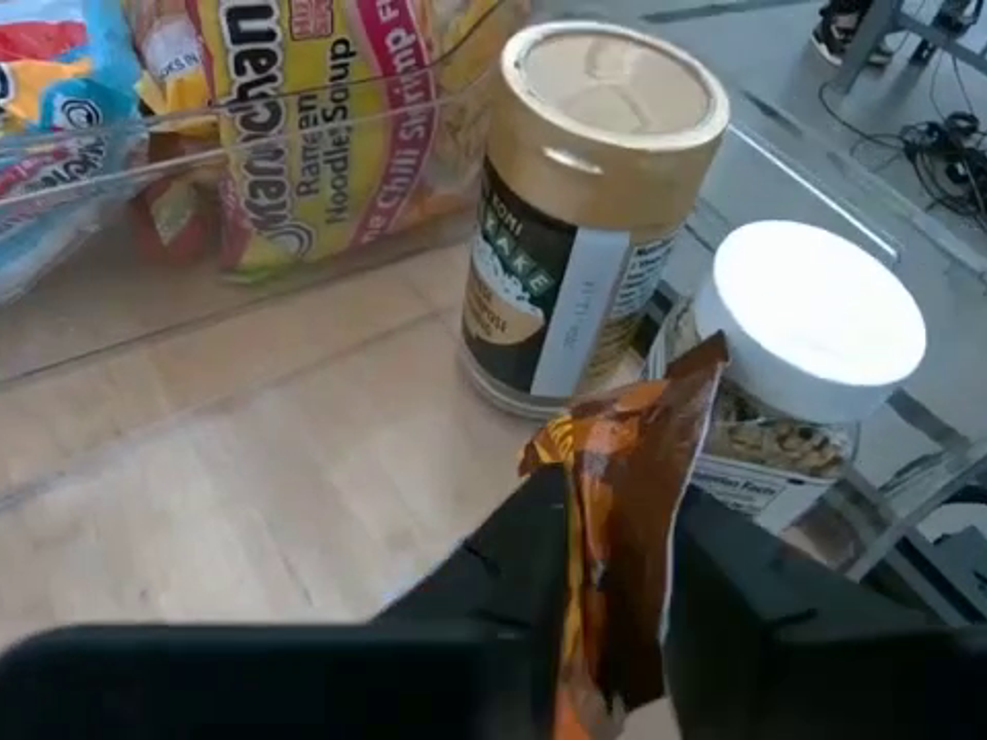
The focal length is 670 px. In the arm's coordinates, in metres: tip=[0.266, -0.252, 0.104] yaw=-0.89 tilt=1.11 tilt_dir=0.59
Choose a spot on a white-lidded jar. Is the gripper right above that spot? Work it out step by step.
White-lidded jar: pixel (800, 371)
Where the gripper would land: (598, 486)
Offset right in the image ≈ 0.036 m
Offset up in the image ≈ 0.021 m
Image right, in the arm's axes = (cos(yaw), sin(yaw)) = (cos(-0.89), sin(-0.89)) = (0.629, -0.777)
Image up, in the arm's axes = (-sin(yaw), cos(yaw)) = (0.777, 0.629)
Move = offset right × image right + offset up × image up = 0.036 × (0.629, -0.777) + 0.021 × (0.777, 0.629) = (0.039, -0.015) m
Goal = tip + move = (0.266, -0.252) + (0.039, -0.015) = (0.305, -0.267) m
Distance to move = √(0.039² + (-0.015)²) = 0.042 m
Lined up (within 0.02 m)? 0.042 ≥ 0.02, so no
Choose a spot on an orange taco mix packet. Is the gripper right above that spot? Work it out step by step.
Orange taco mix packet: pixel (617, 539)
Where the gripper would land: (598, 486)
Offset right in the image ≈ -0.002 m
Offset up in the image ≈ -0.017 m
Image right, in the arm's axes = (cos(yaw), sin(yaw)) = (cos(-0.89), sin(-0.89)) = (0.629, -0.777)
Image up, in the arm's axes = (-sin(yaw), cos(yaw)) = (0.777, 0.629)
Move = offset right × image right + offset up × image up = -0.002 × (0.629, -0.777) + (-0.017) × (0.777, 0.629) = (-0.014, -0.009) m
Goal = tip + move = (0.266, -0.252) + (-0.014, -0.009) = (0.252, -0.261) m
Distance to move = √((-0.014)² + (-0.009)²) = 0.017 m
Lined up (within 0.02 m)? 0.017 < 0.02, so yes
